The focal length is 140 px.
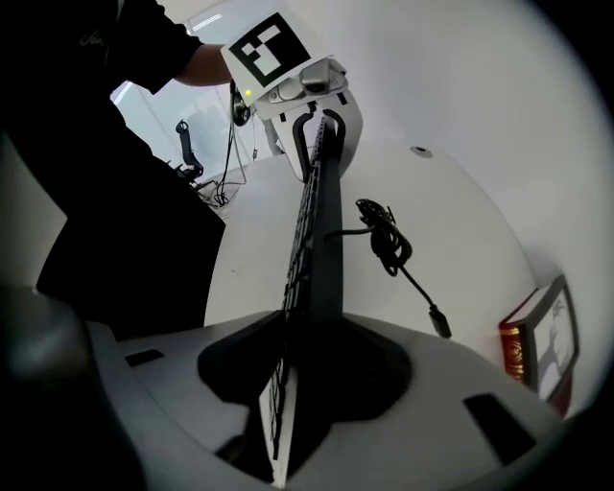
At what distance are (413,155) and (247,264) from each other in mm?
482

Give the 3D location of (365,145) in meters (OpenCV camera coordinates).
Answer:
(0.173, -0.294, 0.371)

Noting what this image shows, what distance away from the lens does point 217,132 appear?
1.650 m

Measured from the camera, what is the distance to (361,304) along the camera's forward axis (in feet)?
0.535

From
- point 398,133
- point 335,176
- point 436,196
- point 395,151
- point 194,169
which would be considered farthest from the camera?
point 194,169

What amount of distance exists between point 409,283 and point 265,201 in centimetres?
30.2

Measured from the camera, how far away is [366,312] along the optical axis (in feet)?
0.514

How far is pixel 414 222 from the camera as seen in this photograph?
0.680 feet

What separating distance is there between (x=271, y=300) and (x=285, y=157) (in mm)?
401

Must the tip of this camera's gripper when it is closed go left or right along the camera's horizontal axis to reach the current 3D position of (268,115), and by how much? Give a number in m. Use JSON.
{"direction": "left", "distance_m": 0.039}

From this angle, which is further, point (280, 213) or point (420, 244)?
point (280, 213)

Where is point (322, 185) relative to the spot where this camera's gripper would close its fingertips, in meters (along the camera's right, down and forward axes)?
(0.021, -0.105, 0.020)

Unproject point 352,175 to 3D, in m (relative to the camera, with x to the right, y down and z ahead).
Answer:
(0.101, -0.152, 0.300)

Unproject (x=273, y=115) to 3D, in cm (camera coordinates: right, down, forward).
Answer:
(-3.9, -14.8, 13.4)

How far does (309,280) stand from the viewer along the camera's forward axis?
0.087 m

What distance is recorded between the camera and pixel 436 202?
21.9 cm

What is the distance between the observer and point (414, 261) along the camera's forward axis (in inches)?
6.92

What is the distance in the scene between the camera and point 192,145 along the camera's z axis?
1.705m

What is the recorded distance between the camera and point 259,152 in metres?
1.887

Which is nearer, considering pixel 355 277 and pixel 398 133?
pixel 355 277

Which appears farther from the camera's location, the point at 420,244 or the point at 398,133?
the point at 398,133

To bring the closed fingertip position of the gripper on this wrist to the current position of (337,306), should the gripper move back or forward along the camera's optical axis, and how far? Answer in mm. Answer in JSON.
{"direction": "back", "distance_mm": 23}

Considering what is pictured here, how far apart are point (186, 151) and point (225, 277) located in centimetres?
216.4

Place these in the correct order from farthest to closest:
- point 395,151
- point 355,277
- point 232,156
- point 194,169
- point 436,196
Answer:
point 232,156 → point 194,169 → point 395,151 → point 436,196 → point 355,277

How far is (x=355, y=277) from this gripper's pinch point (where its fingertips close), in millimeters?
103

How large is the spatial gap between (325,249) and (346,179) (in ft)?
0.827

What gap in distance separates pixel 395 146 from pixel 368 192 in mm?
254
